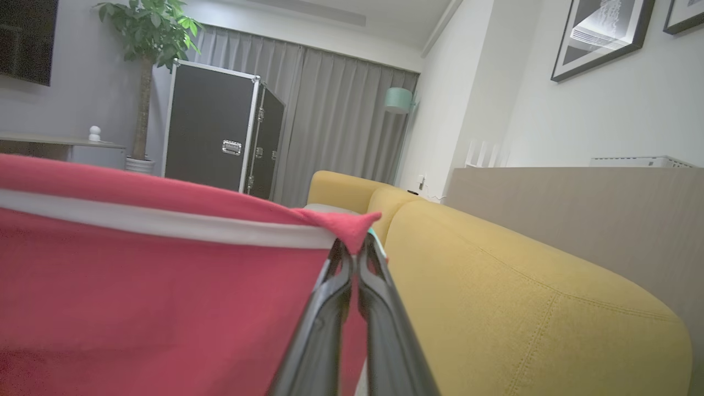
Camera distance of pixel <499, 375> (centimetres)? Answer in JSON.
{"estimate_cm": 39.3}

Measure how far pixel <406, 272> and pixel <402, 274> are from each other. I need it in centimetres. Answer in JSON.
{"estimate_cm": 3.8}

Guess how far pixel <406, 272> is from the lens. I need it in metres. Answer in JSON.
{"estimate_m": 0.935}

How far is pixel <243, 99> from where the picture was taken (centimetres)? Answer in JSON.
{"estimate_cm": 220.7}

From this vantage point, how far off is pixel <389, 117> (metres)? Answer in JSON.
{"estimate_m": 3.310}

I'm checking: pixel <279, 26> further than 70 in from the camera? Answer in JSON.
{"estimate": true}

